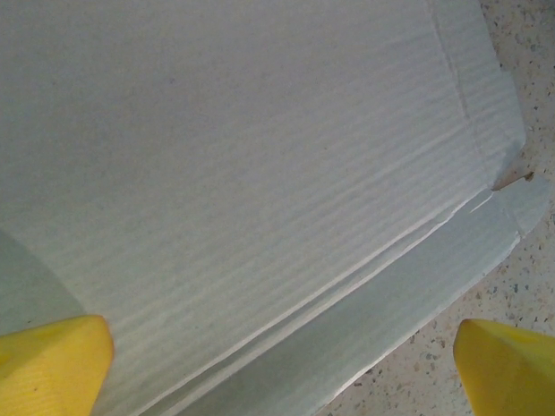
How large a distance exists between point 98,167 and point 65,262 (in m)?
0.026

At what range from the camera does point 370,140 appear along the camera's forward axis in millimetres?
127

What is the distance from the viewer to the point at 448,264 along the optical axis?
5.59 inches

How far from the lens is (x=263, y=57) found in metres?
0.112

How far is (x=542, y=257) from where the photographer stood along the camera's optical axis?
16.4 centimetres

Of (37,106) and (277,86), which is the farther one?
(277,86)

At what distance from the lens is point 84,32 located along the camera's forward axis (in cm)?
9.2

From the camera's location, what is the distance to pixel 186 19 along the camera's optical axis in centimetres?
10.2

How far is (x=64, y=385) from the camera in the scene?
0.075m

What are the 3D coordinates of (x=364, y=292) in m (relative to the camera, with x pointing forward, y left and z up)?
(0.127, -0.032, -0.031)

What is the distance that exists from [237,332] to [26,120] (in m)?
0.083

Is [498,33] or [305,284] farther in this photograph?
[498,33]

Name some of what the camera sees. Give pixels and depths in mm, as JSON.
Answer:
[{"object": "speckled table", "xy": [534, 291], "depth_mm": 162}, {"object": "paper box", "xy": [258, 174], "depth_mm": 111}]

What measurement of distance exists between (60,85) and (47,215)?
0.034 m

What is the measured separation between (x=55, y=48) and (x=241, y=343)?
98 mm

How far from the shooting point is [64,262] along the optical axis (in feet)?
0.298

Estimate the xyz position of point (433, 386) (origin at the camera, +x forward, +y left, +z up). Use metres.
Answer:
(0.140, -0.063, -0.072)

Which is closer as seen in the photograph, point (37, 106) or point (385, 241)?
point (37, 106)
